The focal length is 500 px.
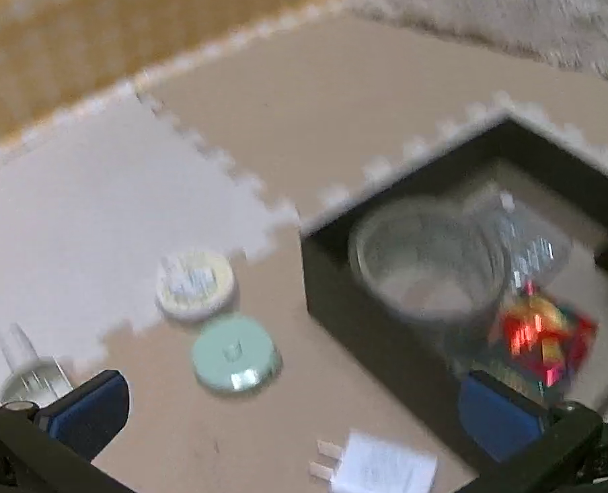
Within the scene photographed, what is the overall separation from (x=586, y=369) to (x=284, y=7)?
53.0 cm

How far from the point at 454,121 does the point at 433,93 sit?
0.053 metres

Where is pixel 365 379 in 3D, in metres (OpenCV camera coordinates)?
(0.035, 0.075, 0.276)

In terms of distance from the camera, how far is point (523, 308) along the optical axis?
0.269 metres

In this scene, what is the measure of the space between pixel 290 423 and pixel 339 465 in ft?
0.155

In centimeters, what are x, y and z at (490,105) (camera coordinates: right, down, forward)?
(18.6, -14.1, 46.3)

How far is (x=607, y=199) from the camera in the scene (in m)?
0.294

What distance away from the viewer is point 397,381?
0.826ft

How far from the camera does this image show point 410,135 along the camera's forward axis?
0.432m

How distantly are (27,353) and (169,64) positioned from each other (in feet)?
1.235

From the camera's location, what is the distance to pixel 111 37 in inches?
17.98

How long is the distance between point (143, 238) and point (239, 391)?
15.6cm

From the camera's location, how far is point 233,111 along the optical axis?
47.5 centimetres

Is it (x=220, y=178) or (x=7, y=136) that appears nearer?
(x=220, y=178)

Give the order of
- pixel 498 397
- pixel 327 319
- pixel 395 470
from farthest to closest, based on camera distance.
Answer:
1. pixel 327 319
2. pixel 395 470
3. pixel 498 397

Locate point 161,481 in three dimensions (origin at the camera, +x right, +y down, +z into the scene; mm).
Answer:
(-76, 125, 239)

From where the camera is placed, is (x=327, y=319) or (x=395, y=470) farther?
(x=327, y=319)

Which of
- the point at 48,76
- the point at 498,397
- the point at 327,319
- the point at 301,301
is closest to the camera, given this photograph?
the point at 498,397

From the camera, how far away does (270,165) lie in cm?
41.3

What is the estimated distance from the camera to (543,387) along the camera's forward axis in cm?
23.4

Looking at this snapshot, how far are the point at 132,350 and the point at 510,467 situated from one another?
266 millimetres

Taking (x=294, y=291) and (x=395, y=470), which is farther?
(x=294, y=291)

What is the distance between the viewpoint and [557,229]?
34.1cm
